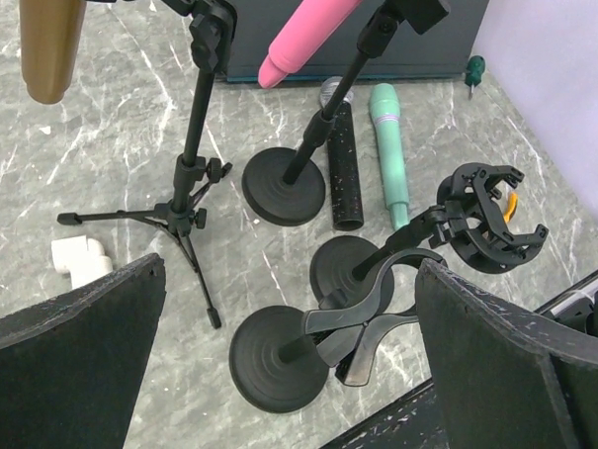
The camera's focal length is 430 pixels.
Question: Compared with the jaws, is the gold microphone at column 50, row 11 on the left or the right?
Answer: left

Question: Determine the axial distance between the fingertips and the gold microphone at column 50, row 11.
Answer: 15.5cm

